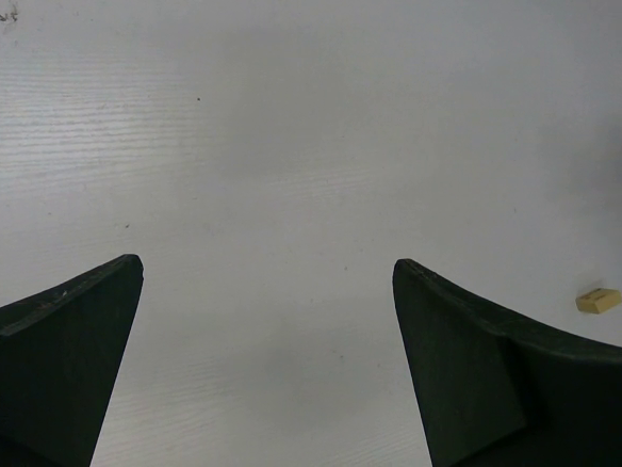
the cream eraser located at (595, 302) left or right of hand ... right
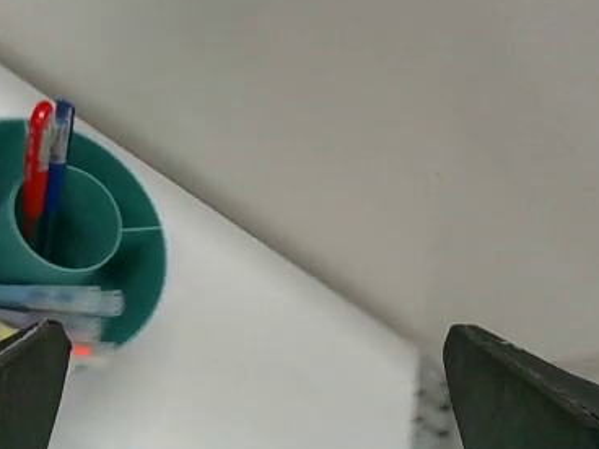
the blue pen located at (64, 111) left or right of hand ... left
